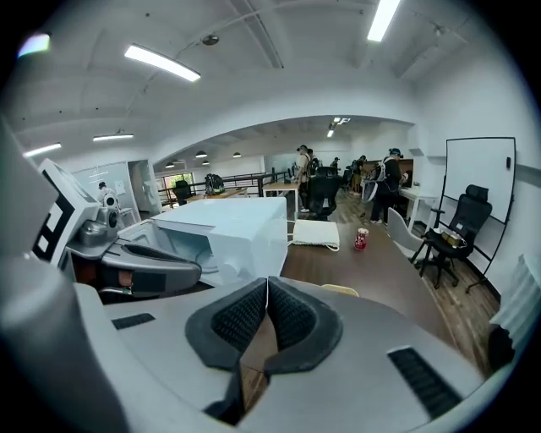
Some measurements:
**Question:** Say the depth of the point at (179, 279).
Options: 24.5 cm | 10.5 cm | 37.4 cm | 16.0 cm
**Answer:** 10.5 cm

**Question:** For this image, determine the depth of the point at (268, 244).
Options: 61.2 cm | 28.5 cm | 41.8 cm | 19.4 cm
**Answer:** 28.5 cm

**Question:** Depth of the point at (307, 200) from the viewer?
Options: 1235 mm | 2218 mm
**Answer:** 2218 mm

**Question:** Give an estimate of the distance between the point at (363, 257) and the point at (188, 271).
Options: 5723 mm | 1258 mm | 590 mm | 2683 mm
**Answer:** 590 mm

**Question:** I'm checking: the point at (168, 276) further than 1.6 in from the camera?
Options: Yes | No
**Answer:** Yes

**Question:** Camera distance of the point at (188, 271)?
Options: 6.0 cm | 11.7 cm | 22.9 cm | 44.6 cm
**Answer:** 11.7 cm

